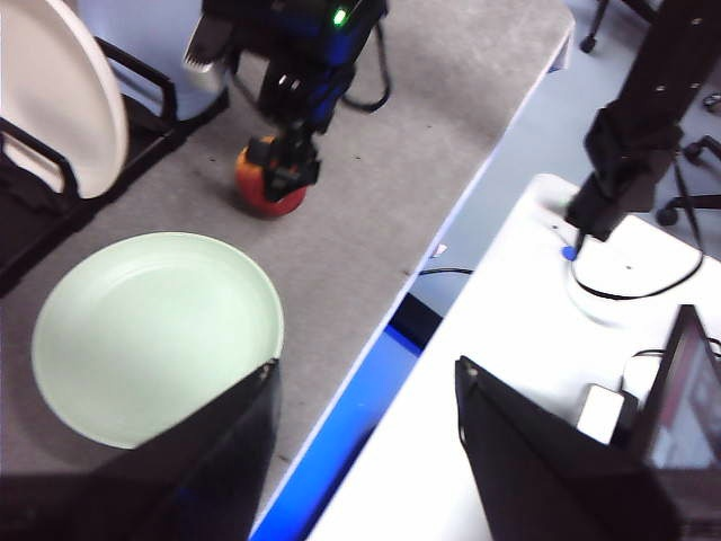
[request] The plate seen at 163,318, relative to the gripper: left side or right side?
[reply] left
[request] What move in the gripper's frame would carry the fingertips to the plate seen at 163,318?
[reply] left: 188 mm, down: 133 mm, forward: 317 mm
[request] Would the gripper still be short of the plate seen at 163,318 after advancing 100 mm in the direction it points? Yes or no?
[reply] yes
